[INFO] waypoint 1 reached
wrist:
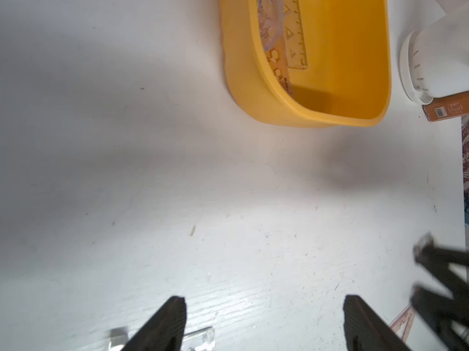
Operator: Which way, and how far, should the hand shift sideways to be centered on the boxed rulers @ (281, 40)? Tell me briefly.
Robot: 1.6 centimetres right, more or less.
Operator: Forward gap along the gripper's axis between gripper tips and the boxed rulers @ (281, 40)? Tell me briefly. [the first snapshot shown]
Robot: About 19.4 centimetres, forward only.
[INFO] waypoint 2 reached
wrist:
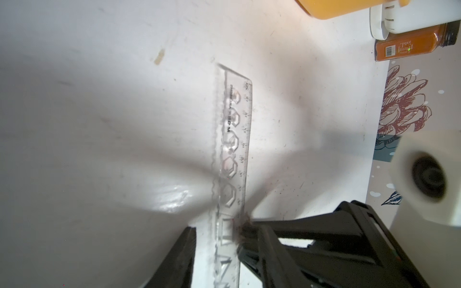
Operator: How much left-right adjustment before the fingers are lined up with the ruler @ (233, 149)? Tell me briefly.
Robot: 0.3 centimetres right.
